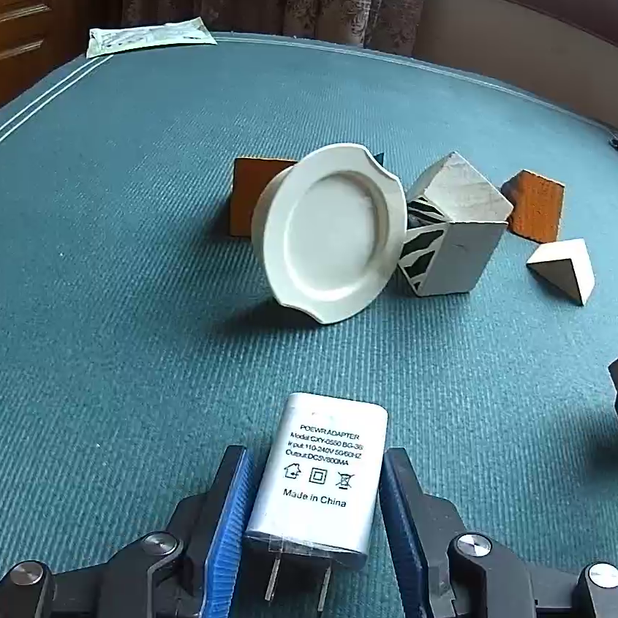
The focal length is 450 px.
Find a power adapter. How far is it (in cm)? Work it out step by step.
Pixel: (318, 487)
Edges: (257, 494), (373, 513)
Apparent size = sqrt((373 - 257)**2 + (513 - 494)**2) = 118 px
True size ~ 2.8 cm
Distance from the camera = focal length * true size / apparent size = 450 * 2.8 / 118 = 10.7 cm
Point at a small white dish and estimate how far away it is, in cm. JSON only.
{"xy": [330, 220], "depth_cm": 15.4}
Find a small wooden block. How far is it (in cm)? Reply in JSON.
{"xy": [537, 197], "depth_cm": 23.1}
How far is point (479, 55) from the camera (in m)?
0.604
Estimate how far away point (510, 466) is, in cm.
14.0
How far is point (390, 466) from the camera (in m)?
0.110
